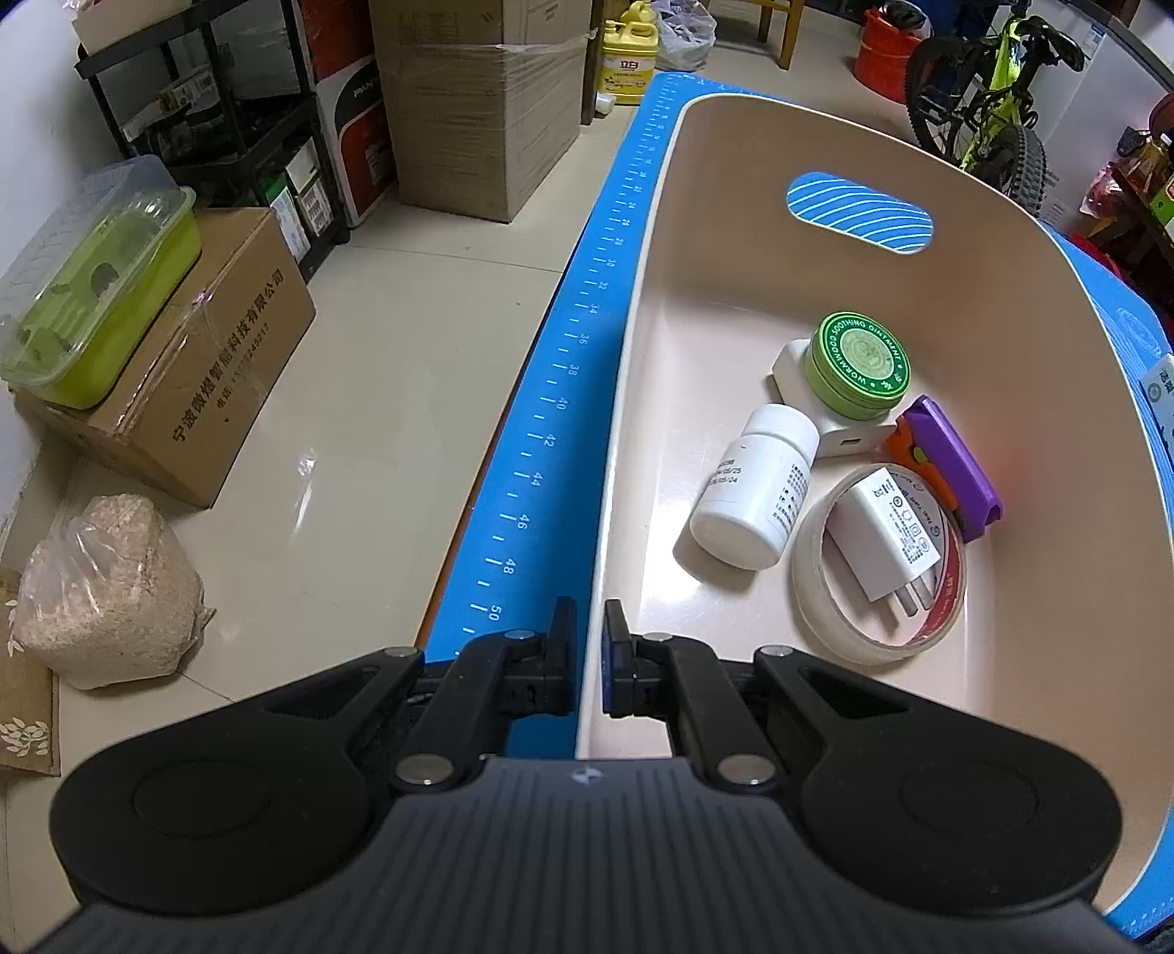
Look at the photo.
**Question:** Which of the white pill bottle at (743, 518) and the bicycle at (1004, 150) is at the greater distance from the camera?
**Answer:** bicycle

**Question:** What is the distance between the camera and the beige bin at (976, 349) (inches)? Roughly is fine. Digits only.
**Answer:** 9

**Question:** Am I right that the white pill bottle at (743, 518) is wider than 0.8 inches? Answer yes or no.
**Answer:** Yes.

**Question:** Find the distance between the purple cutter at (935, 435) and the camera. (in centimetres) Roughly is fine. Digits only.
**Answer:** 21

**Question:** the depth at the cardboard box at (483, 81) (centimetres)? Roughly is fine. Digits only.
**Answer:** 66

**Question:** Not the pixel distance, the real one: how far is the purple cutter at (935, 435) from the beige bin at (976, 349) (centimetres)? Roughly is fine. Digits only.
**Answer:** 8

